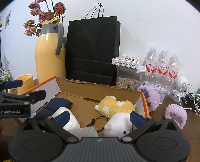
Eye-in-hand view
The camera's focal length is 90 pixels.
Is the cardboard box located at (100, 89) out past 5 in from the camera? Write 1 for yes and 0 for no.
1
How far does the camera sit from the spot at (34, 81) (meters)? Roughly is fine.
0.43 m
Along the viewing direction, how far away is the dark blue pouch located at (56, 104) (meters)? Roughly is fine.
0.25 m
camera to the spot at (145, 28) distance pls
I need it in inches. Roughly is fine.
13 in
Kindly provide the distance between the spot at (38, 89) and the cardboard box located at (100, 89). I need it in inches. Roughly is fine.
8 in
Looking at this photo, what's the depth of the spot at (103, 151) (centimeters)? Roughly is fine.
4 cm
